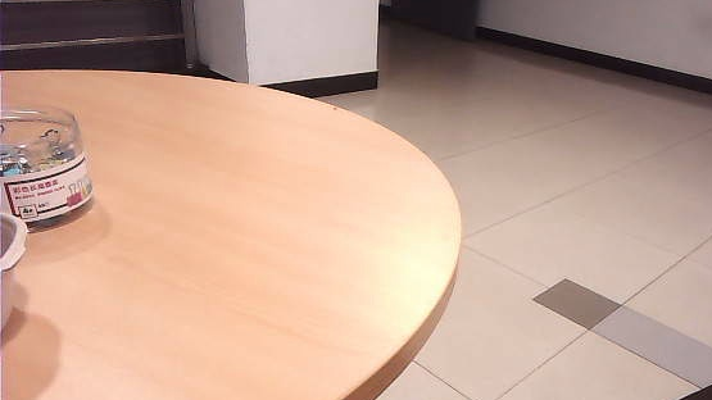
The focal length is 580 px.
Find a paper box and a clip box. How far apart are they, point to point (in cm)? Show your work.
Paper box: at (7, 268), depth ≈ 30.3 cm
Clip box: at (41, 164), depth ≈ 42.3 cm
Gap across the image ≈ 9.6 cm
Depth gap = 42.3 - 30.3 = 12.0 cm
Distance = sqrt(gap across the image^2 + depth gap^2) = sqrt(9.6^2 + 12.0^2) = 15.4 cm
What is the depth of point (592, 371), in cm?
148.4
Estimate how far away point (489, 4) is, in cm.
513.7
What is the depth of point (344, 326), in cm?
36.6
